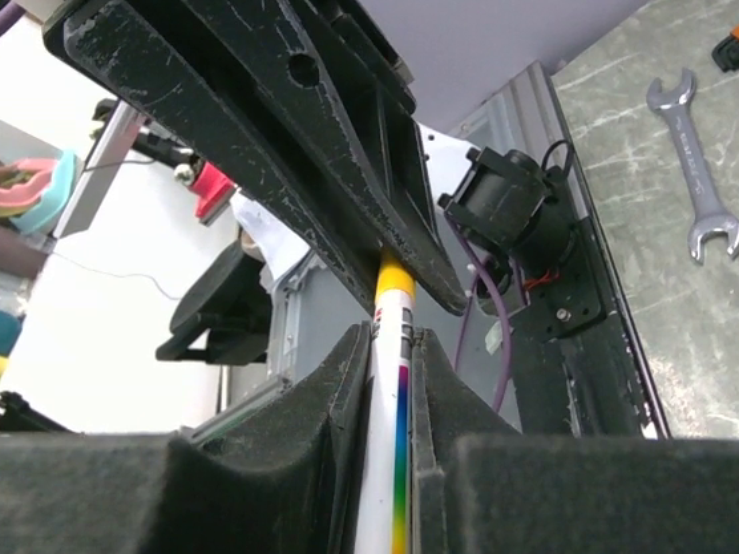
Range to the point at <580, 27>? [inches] 27.2
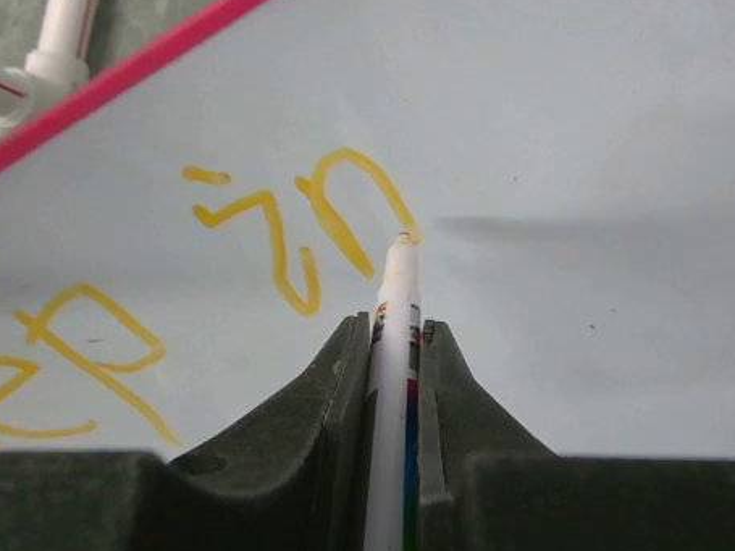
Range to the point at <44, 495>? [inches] 1.4
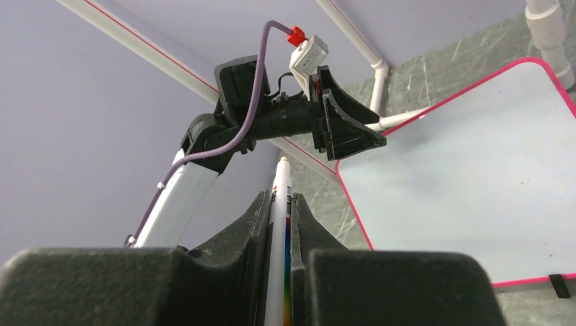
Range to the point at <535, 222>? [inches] 15.3
